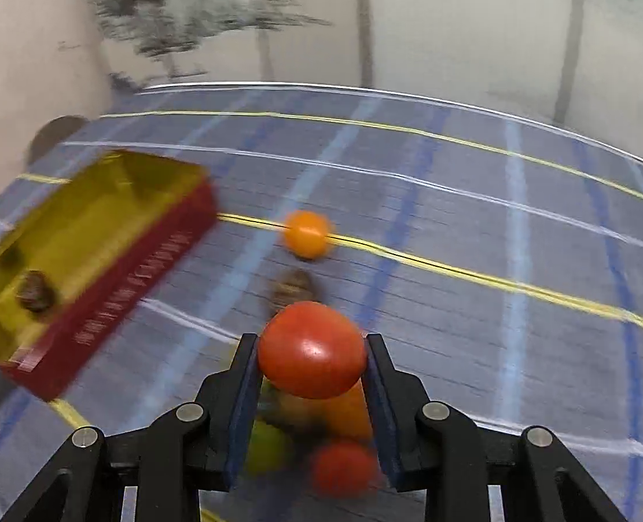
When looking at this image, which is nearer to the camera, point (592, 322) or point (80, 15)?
point (592, 322)

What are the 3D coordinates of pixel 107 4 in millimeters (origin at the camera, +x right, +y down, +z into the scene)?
(-966, -1172, 1085)

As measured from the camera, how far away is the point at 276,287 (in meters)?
0.225

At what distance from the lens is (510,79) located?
25.78 inches

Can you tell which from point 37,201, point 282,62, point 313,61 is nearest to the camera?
point 37,201

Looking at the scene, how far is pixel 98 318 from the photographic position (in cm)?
21.7

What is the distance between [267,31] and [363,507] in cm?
123.2

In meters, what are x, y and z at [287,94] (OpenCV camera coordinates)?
(-0.054, -0.271, 0.532)

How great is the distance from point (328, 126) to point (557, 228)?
296 millimetres

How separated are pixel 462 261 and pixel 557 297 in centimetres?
8.3

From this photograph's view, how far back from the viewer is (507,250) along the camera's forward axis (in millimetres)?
262

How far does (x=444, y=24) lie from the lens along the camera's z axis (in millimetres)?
635

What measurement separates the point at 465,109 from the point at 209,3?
108.2 centimetres

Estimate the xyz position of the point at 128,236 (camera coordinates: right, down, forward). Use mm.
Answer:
(-187, -23, 308)

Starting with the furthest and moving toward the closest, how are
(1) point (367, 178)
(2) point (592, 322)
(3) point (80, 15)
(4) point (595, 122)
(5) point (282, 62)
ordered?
(3) point (80, 15), (5) point (282, 62), (4) point (595, 122), (1) point (367, 178), (2) point (592, 322)

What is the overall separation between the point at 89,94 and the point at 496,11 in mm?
1816

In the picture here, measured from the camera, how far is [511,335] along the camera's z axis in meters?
0.211

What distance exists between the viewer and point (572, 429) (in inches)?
6.25

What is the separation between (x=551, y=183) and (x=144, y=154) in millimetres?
435

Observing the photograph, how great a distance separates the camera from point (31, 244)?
0.278m

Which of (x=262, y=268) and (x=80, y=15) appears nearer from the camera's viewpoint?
(x=262, y=268)

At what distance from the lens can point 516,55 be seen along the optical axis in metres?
0.609
